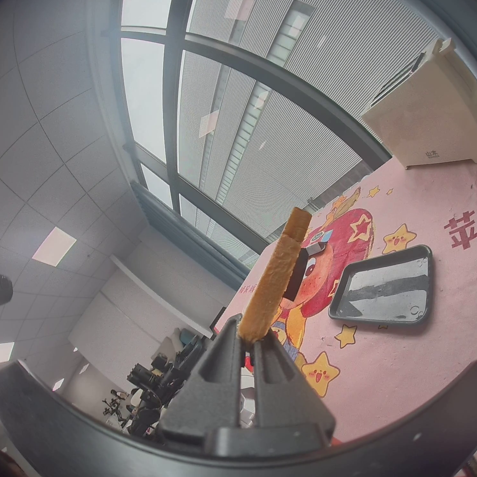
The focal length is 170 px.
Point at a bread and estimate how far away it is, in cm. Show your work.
Position in the image: (274, 279)
Opposite edges: (263, 271), (289, 282)
Apparent size = sqrt((289 - 263)^2 + (282 - 271)^2) = 28 px
Actual size: about 1.3 cm
Depth = focal length * actual size / apparent size = 170 * 1.3 / 28 = 7.9 cm
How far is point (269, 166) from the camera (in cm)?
106.5
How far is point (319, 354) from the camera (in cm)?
20.6
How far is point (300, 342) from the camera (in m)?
0.259
